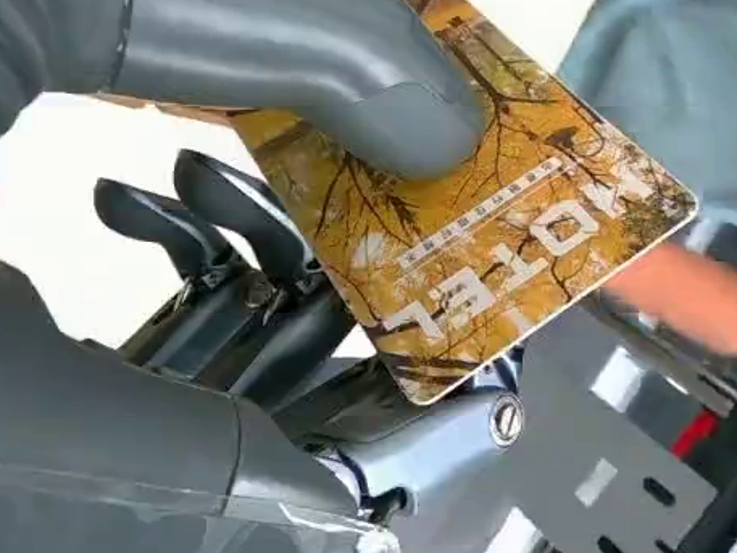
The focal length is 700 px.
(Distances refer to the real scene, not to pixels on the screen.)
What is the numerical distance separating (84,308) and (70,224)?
0.188ft

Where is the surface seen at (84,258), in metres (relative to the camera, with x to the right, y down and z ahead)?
(-0.144, -0.009, 0.381)

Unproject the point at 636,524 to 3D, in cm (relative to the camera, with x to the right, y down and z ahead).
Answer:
(34.8, 32.4, 87.2)

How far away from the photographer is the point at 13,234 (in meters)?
0.347

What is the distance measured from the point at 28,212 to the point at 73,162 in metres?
0.031

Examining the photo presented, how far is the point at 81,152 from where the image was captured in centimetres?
34.4

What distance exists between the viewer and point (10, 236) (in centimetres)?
34.7

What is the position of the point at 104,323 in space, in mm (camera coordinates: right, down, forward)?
(-147, 26, 417)

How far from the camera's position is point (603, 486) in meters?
0.919

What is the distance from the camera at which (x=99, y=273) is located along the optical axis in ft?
1.286

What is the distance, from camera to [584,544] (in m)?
0.904

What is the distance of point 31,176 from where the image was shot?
0.335 meters

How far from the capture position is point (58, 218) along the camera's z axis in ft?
1.173

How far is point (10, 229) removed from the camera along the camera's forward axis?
346 mm
